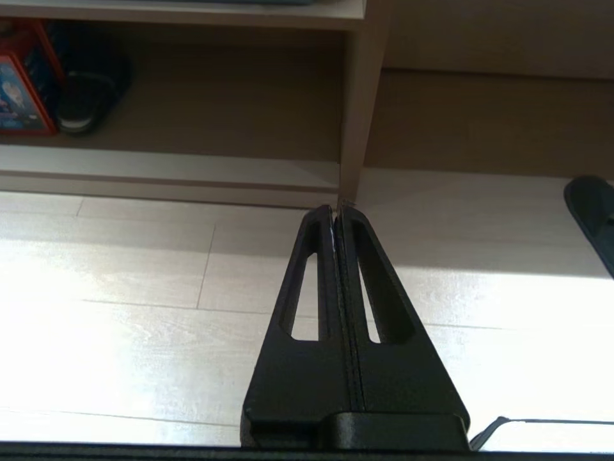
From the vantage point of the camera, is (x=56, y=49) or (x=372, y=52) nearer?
(x=372, y=52)

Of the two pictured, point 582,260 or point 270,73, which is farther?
point 270,73

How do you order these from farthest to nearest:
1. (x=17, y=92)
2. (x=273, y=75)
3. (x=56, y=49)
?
(x=273, y=75), (x=56, y=49), (x=17, y=92)

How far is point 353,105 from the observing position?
2.287 ft

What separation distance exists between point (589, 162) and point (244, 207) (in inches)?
32.75

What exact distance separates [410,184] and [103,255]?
68.7 centimetres

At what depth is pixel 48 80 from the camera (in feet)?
2.91

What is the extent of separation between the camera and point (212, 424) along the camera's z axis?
674 millimetres

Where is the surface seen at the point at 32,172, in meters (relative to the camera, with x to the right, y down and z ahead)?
(-0.584, -0.123, 0.874)

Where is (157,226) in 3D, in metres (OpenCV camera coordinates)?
(-0.319, -0.008, 0.891)

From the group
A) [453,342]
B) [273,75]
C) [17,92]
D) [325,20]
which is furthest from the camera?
[273,75]

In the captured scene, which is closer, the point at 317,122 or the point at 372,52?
the point at 372,52

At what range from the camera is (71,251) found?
85.3cm

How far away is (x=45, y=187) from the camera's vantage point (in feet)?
2.98

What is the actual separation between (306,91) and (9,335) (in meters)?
0.82

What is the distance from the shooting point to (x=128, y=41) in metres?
1.14

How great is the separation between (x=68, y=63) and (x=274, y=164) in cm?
53.5

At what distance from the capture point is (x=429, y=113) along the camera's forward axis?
1.10 meters

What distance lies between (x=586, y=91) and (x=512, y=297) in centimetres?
71.8

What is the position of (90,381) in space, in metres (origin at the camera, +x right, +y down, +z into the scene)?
(-0.373, 0.261, 0.707)

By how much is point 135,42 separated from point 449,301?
3.422 ft

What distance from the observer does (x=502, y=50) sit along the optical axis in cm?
113.9

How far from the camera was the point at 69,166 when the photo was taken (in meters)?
0.88
